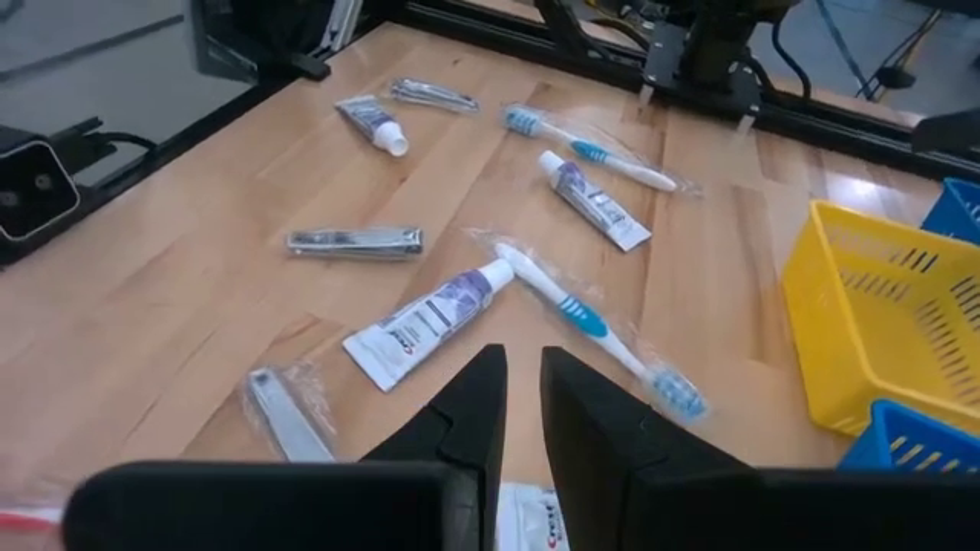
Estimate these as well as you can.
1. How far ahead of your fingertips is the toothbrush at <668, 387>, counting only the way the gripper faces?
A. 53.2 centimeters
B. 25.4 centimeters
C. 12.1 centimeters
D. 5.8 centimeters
C
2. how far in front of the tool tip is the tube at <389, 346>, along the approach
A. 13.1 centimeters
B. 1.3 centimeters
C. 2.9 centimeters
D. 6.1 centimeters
A
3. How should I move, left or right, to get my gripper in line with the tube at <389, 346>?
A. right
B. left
B
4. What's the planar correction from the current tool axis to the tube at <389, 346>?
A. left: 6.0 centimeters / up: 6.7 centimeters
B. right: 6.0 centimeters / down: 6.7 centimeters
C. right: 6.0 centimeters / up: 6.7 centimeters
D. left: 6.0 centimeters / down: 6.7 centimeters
D
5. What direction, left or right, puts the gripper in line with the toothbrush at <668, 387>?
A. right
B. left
A
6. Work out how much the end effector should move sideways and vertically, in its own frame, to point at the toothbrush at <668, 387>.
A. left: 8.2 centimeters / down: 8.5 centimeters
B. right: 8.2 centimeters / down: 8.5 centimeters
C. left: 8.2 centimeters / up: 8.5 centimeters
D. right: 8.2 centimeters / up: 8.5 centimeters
B
